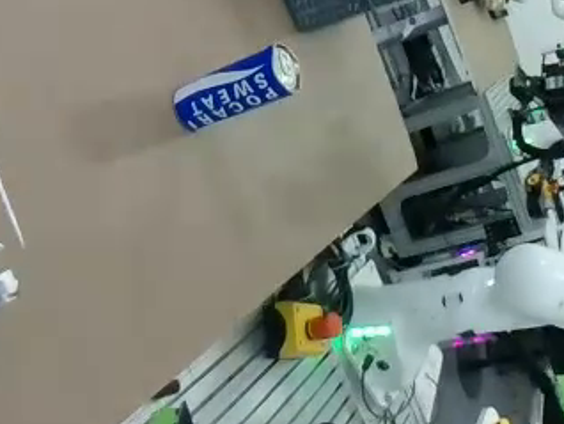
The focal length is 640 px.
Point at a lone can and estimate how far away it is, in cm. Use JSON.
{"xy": [236, 89], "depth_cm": 61.5}
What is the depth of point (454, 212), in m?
3.040
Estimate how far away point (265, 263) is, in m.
0.730
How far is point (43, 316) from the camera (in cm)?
45.5
